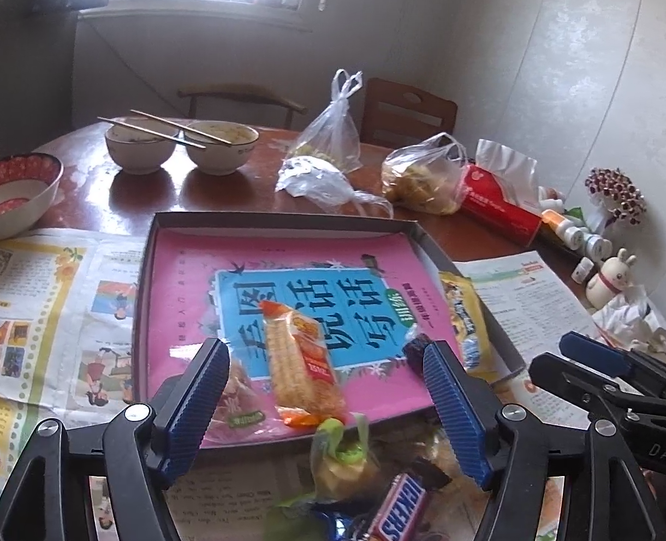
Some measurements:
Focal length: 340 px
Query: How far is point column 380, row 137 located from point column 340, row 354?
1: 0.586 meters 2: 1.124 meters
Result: 2
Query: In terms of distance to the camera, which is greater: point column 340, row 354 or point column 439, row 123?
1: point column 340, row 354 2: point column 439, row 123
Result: 2
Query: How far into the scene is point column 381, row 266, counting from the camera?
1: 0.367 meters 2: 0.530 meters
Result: 1
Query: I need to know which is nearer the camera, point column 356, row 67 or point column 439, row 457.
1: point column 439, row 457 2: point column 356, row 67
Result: 1
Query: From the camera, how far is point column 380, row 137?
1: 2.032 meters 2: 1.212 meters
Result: 2
